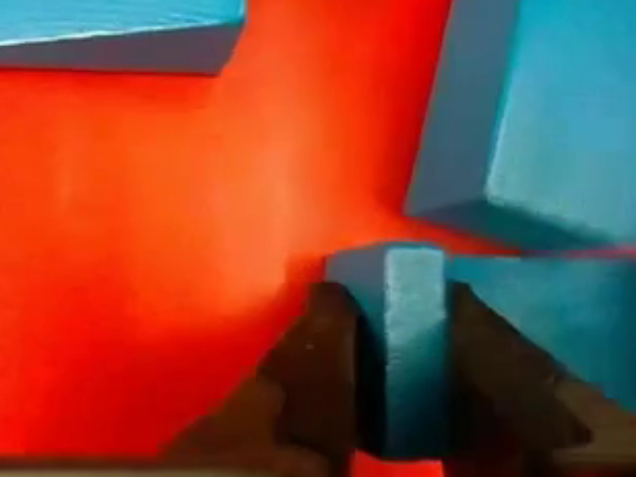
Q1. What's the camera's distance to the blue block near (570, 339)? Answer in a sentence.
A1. The estimated depth of the blue block near (570, 339) from the camera is 107 millimeters.

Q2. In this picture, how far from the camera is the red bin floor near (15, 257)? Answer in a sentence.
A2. The range from the camera to the red bin floor near (15, 257) is 107 millimeters.

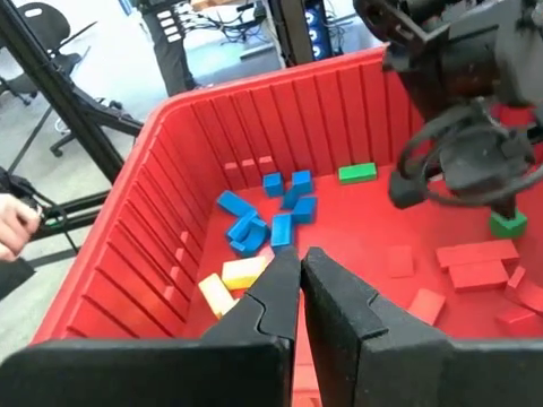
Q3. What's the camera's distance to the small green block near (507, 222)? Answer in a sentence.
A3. The estimated depth of the small green block near (507, 222) from the camera is 423 millimeters.

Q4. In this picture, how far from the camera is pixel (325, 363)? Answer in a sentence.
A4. The range from the camera to pixel (325, 363) is 78 millimeters.

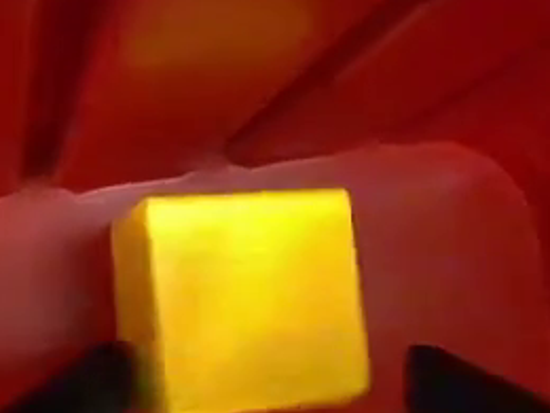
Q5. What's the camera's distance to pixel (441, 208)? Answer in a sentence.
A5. The estimated depth of pixel (441, 208) from the camera is 146 millimeters.

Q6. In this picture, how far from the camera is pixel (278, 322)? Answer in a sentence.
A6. The range from the camera to pixel (278, 322) is 105 millimeters.

